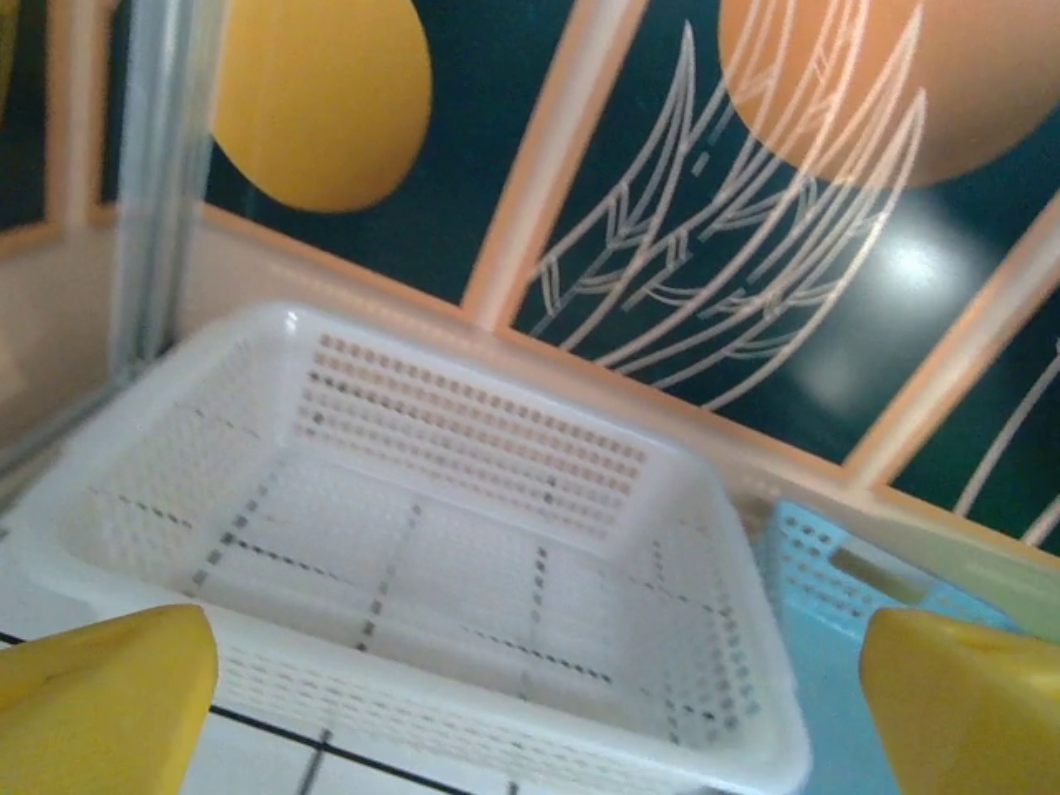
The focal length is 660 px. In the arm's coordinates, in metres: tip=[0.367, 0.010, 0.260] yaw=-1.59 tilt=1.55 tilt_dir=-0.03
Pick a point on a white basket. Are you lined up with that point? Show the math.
White basket: pixel (436, 558)
Going straight down, the gripper lands: below the picture
Error right in the picture ≈ 0.026 m
Error up in the picture ≈ 0.270 m
Picture right, in the arm's axes = (cos(yaw), sin(yaw)) = (cos(-1.59), sin(-1.59)) = (-0.019, -1.000)
Picture up, in the arm's axes = (-sin(yaw), cos(yaw)) = (1.000, -0.019)
Move = error right · picture right + error up · picture up = 0.026 · (-0.019, -1.000) + 0.270 · (1.000, -0.019) = (0.270, -0.031) m
Target = tip + move = (0.367, 0.010) + (0.270, -0.031) = (0.637, -0.021) m
Distance to move = √(0.270² + (-0.031)²) = 0.272 m
Lined up (within 0.02 m)? 0.272 ≥ 0.02, so no
